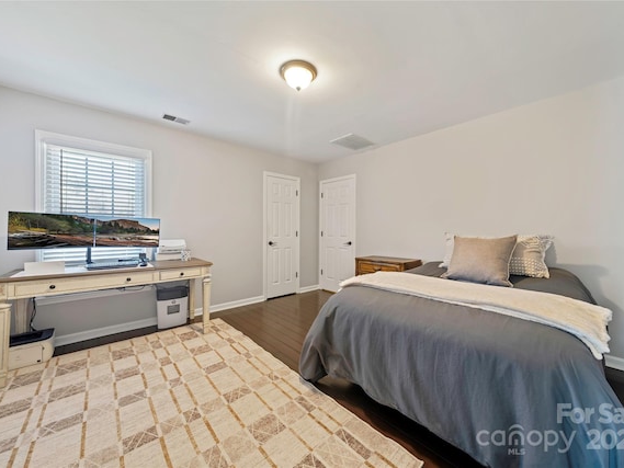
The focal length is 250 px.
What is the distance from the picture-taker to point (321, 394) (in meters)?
1.81

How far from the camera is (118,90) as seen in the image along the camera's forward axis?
242 cm

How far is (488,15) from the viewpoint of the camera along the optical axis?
4.97ft

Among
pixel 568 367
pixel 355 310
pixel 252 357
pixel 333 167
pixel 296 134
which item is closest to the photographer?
pixel 568 367

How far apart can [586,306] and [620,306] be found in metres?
1.39

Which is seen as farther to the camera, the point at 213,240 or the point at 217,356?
the point at 213,240

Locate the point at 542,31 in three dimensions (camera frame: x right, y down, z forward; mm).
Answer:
(1499, -1317, 1610)

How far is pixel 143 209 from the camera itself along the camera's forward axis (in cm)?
311

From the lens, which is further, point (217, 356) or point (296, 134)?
point (296, 134)

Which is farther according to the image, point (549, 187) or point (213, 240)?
point (213, 240)

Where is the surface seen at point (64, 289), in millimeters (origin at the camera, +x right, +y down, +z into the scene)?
(-2033, 460, 2158)

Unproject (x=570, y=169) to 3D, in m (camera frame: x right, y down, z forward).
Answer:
(2.44, -0.61, 2.32)

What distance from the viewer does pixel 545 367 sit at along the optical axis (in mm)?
979

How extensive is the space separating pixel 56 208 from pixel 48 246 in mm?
563

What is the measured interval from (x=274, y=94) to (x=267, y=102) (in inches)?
7.1

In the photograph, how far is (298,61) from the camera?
6.41 feet

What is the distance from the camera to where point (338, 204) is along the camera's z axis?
460 cm

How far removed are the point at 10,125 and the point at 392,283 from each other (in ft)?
12.0

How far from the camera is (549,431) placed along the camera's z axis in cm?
93

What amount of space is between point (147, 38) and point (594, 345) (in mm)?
3056

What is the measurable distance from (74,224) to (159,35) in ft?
6.00

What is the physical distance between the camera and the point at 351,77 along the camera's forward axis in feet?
7.09

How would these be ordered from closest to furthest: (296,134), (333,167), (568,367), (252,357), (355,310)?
(568,367), (355,310), (252,357), (296,134), (333,167)
